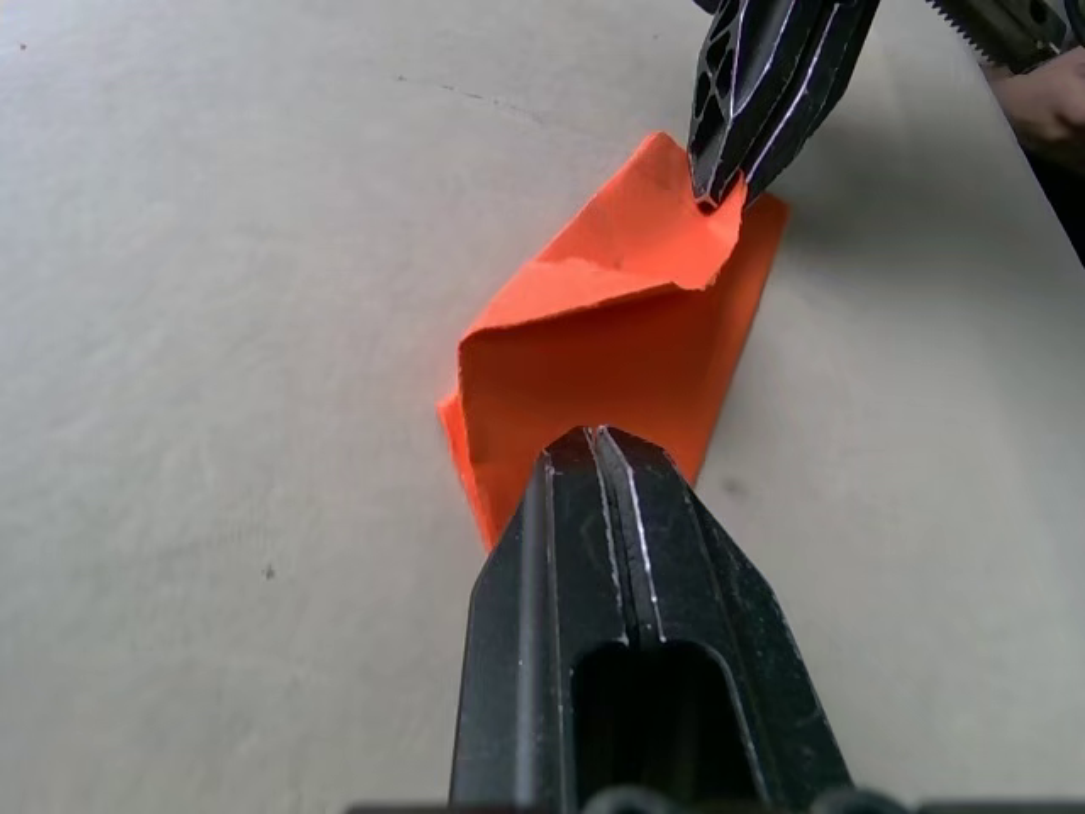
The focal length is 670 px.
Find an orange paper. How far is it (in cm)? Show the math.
Location: (619, 329)
Edges: (485, 308), (723, 393)
Span in the image = √((723 − 485)² + (393 − 308)²) = 253 px
True span ≈ 4.7 cm
Depth = focal length × true span ÷ span in the image = 670 × 4.7 ÷ 253 = 12.4 cm
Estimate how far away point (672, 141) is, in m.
0.169
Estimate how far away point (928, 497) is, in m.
0.125
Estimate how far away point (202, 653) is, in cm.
8.0
